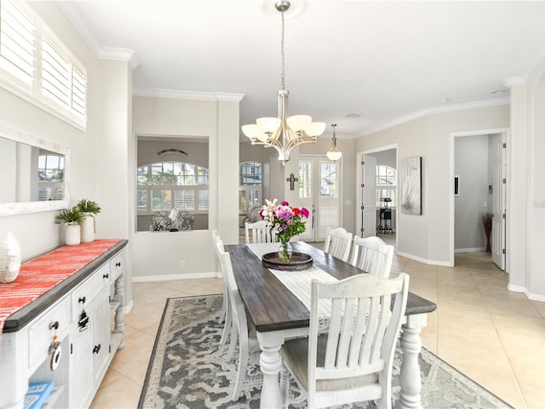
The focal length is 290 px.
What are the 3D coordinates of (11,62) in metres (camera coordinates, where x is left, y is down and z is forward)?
(1.44, -0.78, 1.51)

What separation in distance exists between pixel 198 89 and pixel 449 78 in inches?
134

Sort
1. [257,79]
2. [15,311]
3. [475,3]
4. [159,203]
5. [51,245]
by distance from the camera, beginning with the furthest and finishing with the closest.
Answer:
[159,203], [257,79], [475,3], [51,245], [15,311]

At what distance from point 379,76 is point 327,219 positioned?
4.41m

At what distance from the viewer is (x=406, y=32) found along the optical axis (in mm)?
2755

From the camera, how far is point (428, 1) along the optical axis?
7.62 feet

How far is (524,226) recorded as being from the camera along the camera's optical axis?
3901mm

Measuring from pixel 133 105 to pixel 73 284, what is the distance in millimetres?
3466

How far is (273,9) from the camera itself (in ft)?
7.64

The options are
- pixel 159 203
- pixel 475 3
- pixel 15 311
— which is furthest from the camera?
pixel 159 203

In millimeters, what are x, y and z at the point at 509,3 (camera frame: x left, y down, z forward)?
(-1902, -1623, 2384)

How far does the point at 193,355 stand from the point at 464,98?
17.3 feet

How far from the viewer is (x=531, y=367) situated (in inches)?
88.8

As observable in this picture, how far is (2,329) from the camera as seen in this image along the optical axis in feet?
2.84

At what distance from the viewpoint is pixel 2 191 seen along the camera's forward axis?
1.43m

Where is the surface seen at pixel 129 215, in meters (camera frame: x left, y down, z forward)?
(1.66, 0.13, 3.24)

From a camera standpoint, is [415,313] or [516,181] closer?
[415,313]

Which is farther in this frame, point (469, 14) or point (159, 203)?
point (159, 203)

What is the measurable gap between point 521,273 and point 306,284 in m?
3.76

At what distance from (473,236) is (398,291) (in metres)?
6.70

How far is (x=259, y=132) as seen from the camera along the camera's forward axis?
268 centimetres

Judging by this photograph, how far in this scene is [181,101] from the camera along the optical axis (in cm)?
419

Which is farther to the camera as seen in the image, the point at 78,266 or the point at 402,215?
the point at 402,215
